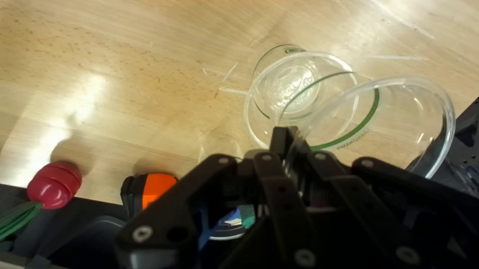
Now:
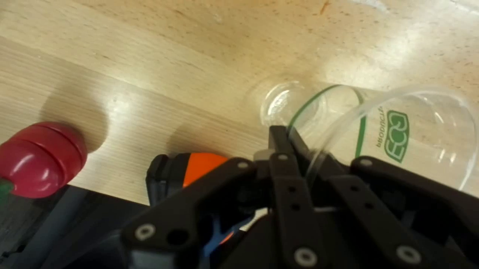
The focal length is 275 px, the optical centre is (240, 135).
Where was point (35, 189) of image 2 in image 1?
[54, 204]
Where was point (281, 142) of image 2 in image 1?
on the gripper
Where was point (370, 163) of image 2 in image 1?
on the gripper
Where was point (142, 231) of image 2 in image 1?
on the gripper
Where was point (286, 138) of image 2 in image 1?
on the gripper
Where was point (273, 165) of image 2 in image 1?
on the gripper
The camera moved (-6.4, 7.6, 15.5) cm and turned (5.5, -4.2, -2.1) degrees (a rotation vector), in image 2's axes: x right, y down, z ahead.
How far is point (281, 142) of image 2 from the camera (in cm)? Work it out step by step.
Same point in image 1: it moves with the camera, so can't triangulate
Depth ≈ 14.4 cm
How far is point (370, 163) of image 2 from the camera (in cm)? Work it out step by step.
Same point in image 1: it moves with the camera, so can't triangulate
Depth ≈ 12.0 cm
